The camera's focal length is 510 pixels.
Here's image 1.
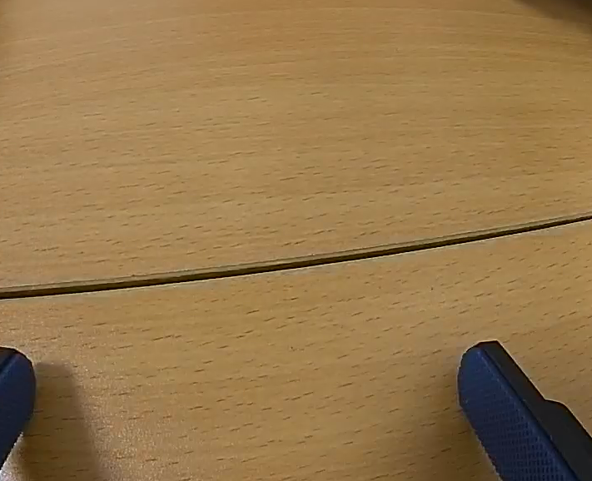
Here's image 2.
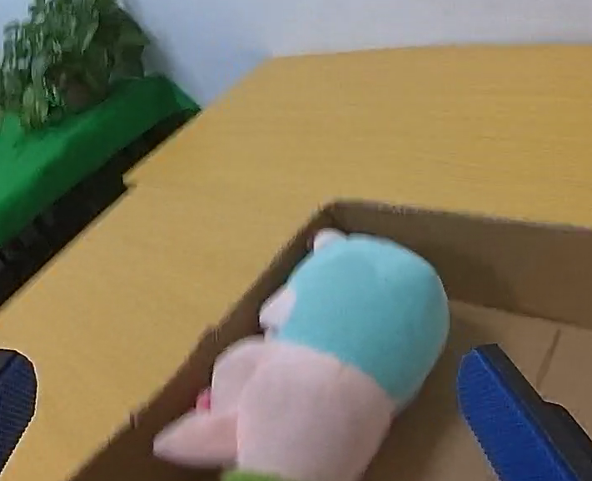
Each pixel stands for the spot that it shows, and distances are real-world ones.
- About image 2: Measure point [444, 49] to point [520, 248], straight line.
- That's roughly 0.495 m.
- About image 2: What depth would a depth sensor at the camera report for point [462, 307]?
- Maybe 0.341 m.
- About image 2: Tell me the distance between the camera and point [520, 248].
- The camera is 0.291 m from point [520, 248].
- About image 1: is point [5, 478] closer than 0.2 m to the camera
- yes
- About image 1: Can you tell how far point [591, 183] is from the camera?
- It's roughly 0.150 m from the lens.
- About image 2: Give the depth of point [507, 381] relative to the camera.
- Looks like 0.097 m.
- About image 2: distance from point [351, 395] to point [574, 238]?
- Roughly 0.155 m.
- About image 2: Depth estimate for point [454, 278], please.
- Maybe 0.335 m.
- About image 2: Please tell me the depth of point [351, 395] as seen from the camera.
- About 0.228 m.
